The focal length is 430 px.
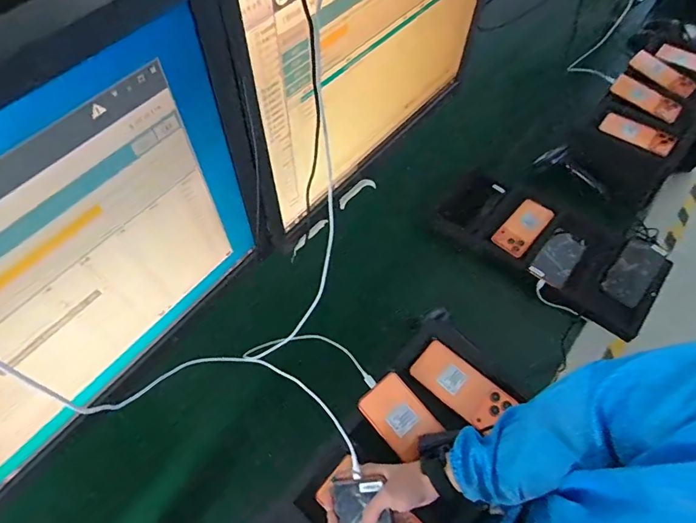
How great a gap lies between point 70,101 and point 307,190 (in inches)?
10.31

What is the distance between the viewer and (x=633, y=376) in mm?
389

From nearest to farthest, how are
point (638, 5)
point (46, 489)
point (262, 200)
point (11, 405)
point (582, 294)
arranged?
point (11, 405)
point (262, 200)
point (46, 489)
point (582, 294)
point (638, 5)

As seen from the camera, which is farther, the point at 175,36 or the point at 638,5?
the point at 638,5

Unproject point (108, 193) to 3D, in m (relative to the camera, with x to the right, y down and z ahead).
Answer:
(-0.144, -0.041, 0.261)

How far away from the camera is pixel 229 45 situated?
267 millimetres

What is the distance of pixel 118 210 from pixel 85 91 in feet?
0.28

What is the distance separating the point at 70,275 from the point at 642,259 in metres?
0.94

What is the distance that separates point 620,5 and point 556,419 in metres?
1.21

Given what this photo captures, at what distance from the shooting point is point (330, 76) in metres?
0.37

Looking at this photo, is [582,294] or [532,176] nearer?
[582,294]

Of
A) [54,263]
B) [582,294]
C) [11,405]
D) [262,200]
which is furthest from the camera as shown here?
[582,294]

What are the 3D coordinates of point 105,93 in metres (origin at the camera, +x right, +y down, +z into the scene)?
(-0.124, -0.085, 0.222)

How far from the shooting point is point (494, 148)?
1031 mm

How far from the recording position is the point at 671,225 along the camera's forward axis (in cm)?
161.0

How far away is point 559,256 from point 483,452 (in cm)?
54.9

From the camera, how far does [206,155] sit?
0.31 m

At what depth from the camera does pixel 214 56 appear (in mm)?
263

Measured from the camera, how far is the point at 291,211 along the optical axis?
0.46 m

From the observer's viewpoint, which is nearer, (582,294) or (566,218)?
(582,294)

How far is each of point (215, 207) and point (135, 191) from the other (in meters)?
0.09

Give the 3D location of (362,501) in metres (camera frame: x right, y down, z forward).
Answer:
(0.019, 0.308, 0.558)

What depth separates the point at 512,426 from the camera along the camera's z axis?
492mm
